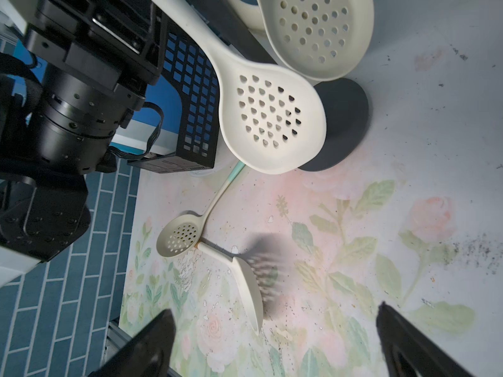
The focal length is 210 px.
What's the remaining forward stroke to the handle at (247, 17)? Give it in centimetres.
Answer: 17.4 cm
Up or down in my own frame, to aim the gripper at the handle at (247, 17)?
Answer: up
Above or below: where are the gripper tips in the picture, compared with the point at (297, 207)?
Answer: below
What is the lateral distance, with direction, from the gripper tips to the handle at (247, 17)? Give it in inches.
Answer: 0.9 in to the left
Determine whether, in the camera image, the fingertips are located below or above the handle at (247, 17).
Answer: below
